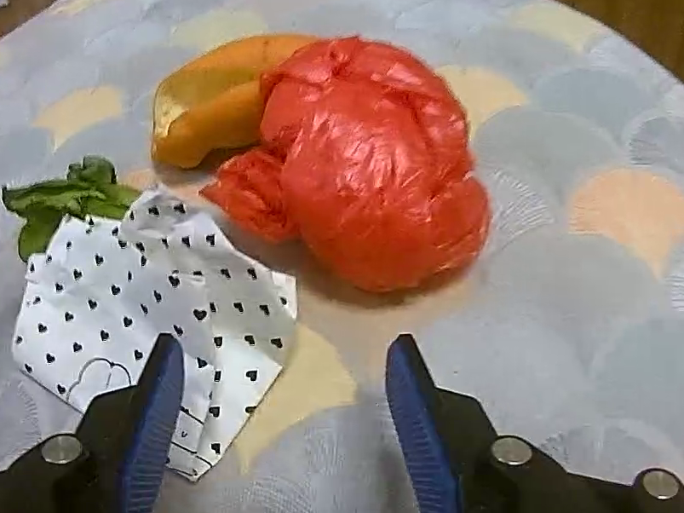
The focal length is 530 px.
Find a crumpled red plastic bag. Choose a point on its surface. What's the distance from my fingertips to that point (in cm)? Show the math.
Where the fingertips would meet: at (292, 370), depth ≈ 12.9 cm
Crumpled red plastic bag: at (366, 164), depth ≈ 14.3 cm
Forward = object depth - fingertip depth = 14.3 - 12.9 = 1.4 cm
Right of the fingertips ≈ 2.0 cm
Down from the fingertips ≈ -5.3 cm
Total distance = sqrt(forward^2 + right^2 + down^2) = sqrt(1.4^2 + 2.0^2 + (-5.3)^2) = 5.8 cm
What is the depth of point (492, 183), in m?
0.18
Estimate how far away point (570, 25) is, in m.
0.24
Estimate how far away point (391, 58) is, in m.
0.16
